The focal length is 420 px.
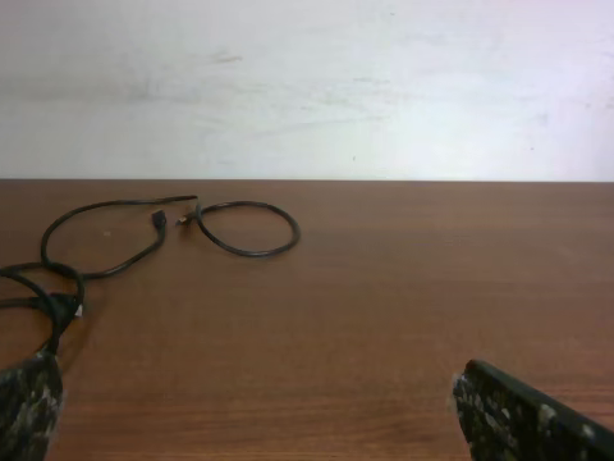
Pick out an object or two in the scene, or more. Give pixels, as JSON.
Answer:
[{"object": "ring", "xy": [247, 229]}]

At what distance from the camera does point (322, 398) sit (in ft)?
0.958

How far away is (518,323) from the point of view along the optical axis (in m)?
0.379

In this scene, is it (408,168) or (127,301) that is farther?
(408,168)

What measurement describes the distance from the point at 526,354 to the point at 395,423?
13.6 cm

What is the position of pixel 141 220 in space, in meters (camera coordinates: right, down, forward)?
(-0.204, -0.012, 0.495)

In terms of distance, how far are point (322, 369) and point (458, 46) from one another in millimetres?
464

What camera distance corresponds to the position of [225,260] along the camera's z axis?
0.433 meters

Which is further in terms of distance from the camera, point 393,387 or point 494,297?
point 494,297

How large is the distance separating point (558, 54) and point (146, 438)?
656mm

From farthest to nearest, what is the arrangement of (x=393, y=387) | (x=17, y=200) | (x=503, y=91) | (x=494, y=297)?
(x=503, y=91) > (x=17, y=200) > (x=494, y=297) > (x=393, y=387)

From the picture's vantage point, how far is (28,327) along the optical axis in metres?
0.325

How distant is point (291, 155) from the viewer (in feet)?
2.013

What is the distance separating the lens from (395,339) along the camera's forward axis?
0.349m

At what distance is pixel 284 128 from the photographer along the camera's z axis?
592mm

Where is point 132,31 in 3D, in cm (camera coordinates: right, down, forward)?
(-22.3, -25.5, 51.0)

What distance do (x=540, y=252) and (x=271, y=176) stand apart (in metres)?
0.359

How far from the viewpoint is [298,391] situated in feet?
0.973
